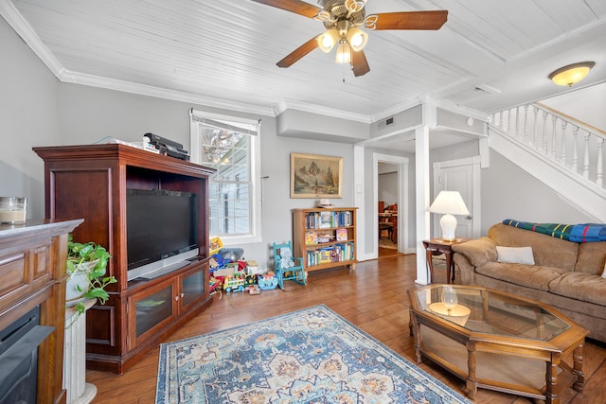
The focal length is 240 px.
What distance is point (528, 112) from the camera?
381cm

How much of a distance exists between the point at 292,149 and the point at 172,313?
2.74m

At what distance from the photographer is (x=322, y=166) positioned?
4184 millimetres

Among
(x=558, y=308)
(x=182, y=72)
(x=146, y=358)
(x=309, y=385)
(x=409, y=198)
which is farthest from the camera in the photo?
(x=409, y=198)

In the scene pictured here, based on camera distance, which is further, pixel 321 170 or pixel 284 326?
pixel 321 170

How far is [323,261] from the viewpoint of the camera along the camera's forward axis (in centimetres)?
384

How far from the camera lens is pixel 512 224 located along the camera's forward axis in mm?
3148

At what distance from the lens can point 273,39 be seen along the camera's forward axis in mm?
2160

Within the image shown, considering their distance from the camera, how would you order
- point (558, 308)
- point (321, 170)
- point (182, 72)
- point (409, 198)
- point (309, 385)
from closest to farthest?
point (309, 385)
point (558, 308)
point (182, 72)
point (321, 170)
point (409, 198)

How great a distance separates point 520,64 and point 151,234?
13.1ft

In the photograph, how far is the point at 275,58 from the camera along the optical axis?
8.00 ft

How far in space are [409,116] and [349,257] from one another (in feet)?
7.69

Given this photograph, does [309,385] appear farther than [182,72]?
No

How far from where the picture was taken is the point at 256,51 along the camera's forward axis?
2.34 meters

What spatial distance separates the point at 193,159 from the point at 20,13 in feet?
5.81

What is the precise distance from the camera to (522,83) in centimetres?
299

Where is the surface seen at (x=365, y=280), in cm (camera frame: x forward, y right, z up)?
(355, 90, -114)

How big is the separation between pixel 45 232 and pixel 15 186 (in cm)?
158

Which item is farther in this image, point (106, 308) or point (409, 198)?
point (409, 198)

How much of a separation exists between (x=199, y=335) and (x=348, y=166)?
137 inches

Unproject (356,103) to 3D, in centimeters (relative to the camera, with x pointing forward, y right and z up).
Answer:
(362, 79, 146)

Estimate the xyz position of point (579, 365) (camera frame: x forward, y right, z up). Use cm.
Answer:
(146, 166, -98)

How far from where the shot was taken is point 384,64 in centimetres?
258
